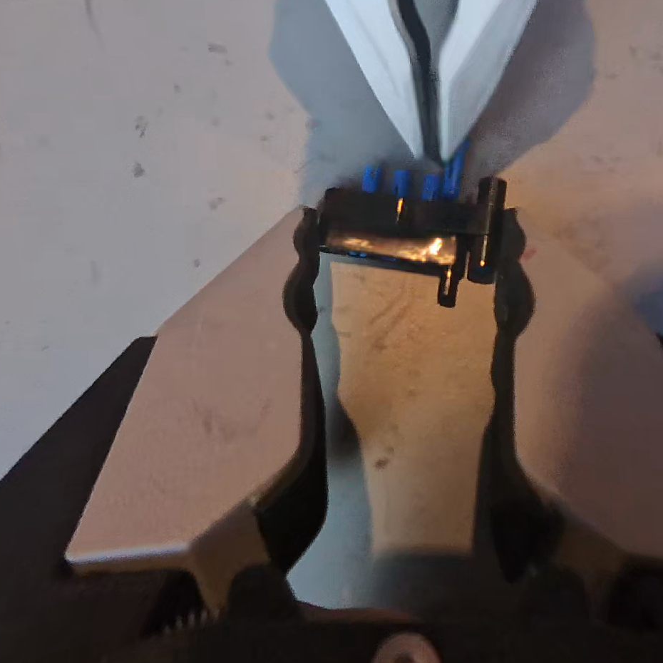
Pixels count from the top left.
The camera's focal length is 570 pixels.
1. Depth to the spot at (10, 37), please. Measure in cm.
18.0 centimeters
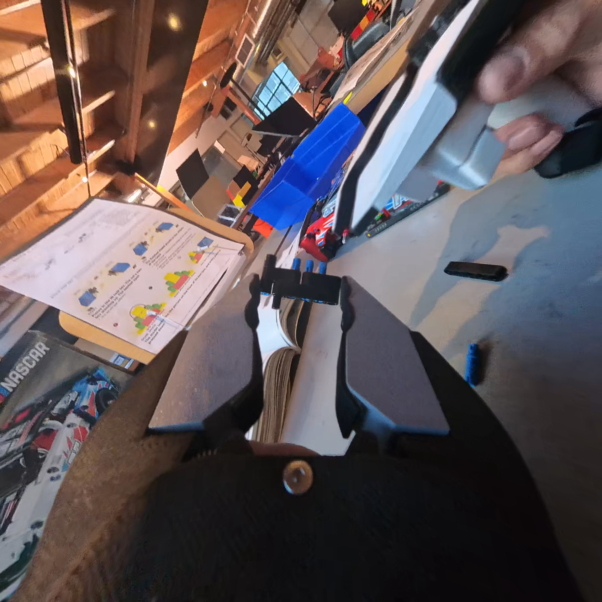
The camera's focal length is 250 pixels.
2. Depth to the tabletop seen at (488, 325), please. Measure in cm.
14.8 centimeters
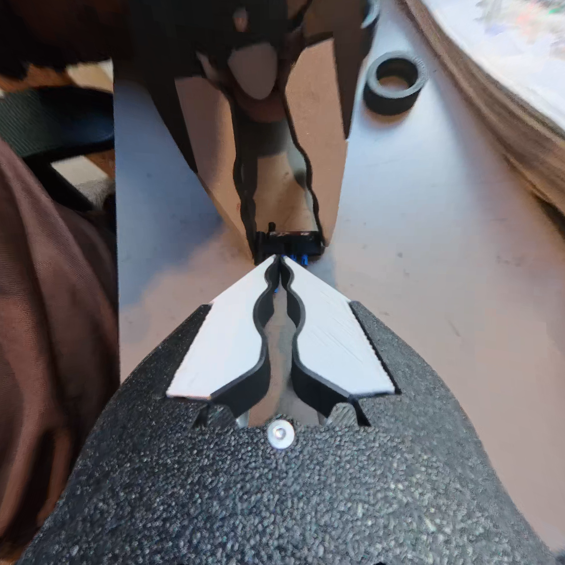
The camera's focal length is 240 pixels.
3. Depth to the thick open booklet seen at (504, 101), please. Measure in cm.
15.4 centimeters
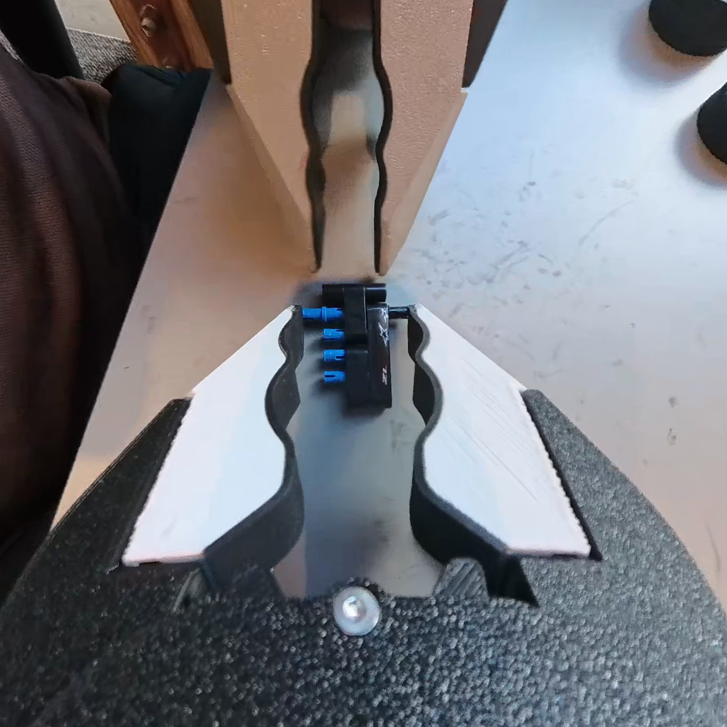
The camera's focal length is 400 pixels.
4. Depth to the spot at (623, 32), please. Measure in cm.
18.8 centimeters
